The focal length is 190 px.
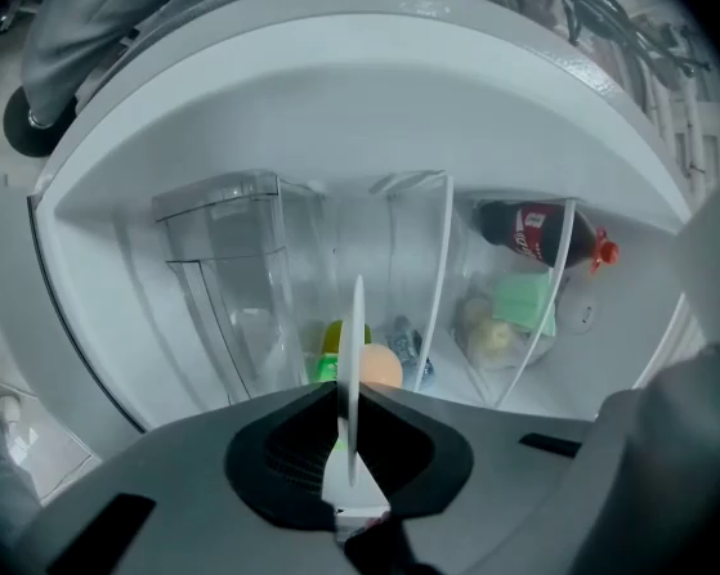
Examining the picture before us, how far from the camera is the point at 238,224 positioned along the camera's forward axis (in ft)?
0.499

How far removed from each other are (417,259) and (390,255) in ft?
0.236

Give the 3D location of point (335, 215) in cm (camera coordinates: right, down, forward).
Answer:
(-5.6, -17.0, 43.7)

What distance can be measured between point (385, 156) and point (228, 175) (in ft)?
0.412

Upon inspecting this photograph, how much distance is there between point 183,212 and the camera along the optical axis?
0.448 ft

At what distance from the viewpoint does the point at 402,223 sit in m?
0.451

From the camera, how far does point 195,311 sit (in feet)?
0.666

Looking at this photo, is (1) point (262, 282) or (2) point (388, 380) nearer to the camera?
(2) point (388, 380)

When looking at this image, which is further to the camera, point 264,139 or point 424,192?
point 424,192

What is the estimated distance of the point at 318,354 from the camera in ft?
1.241

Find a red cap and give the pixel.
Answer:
(606, 254)

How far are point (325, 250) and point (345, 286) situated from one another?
0.110 metres

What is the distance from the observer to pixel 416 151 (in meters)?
0.112

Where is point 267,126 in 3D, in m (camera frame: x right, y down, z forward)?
(-0.038, -0.068, 0.062)

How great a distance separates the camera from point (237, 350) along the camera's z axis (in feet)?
0.679

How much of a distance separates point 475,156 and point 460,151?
16 mm

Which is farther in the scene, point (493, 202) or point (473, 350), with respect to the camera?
point (473, 350)

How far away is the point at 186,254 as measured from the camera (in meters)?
0.160
